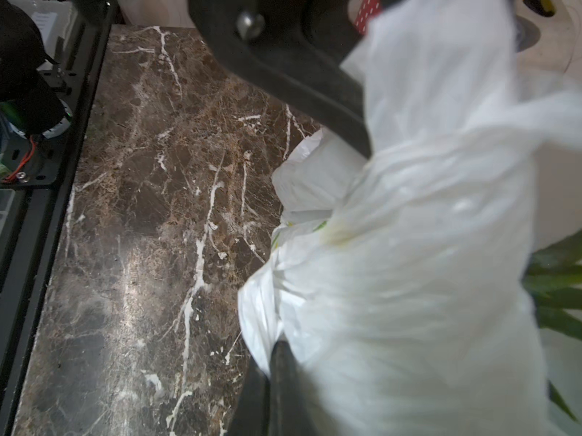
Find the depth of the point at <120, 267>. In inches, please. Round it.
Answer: 11 inches
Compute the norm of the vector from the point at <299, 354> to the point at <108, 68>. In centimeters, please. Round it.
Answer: 52 centimeters
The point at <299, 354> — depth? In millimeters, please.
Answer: 84 millimeters
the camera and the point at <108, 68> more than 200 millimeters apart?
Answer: yes
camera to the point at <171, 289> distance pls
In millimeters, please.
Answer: 273 millimeters
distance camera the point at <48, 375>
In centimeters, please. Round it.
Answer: 22 centimeters
